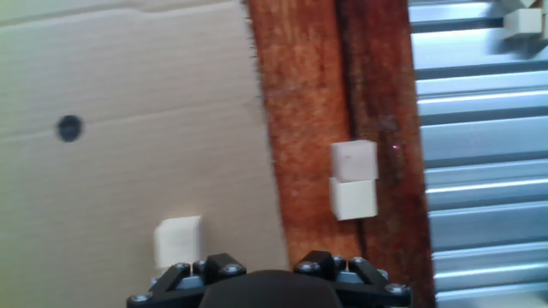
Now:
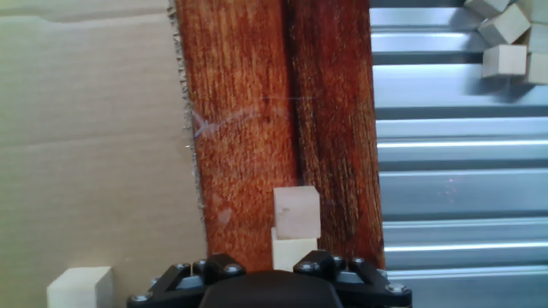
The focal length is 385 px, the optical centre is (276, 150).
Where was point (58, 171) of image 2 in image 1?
[154, 138]
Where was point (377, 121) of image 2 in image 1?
[417, 81]
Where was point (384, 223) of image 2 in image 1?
[426, 169]
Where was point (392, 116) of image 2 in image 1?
[430, 76]
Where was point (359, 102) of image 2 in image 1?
[401, 65]
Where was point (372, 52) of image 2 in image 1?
[411, 22]
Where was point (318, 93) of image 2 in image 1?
[366, 60]
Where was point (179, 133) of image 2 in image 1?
[251, 100]
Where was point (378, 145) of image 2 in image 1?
[419, 102]
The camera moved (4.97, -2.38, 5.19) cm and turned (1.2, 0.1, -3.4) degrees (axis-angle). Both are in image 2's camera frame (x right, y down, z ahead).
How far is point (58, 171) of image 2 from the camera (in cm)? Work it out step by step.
In image 1: (154, 138)
Lens distortion: small
With the camera's turn undone = (154, 138) rotated by (-1.2, -0.1, 3.4) degrees = (154, 139)
Disparity in x = 154 - 58 = 96 px
Pixels from centre = 154 - 276 = -122 px
Depth = (focal length * move right - pixels from centre * move ahead) / disparity = (385 * 4.97 - (-122) * 5.19) / 96 = (1913.45 - (-633.18)) / 96 = 2546.63 / 96 = 26.5 cm
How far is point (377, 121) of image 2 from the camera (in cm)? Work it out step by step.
In image 1: (417, 81)
Lens distortion: small
With the camera's turn undone = (417, 81) rotated by (-1.2, -0.1, 3.4) degrees = (419, 98)
Disparity in x = 419 - 377 = 42 px
Pixels from centre = 419 - 276 = 143 px
Depth = (focal length * move right - pixels from centre * move ahead) / disparity = (385 * 4.97 - 143 * 5.19) / 42 = (1913.45 - 742.17) / 42 = 1171.28 / 42 = 27.9 cm
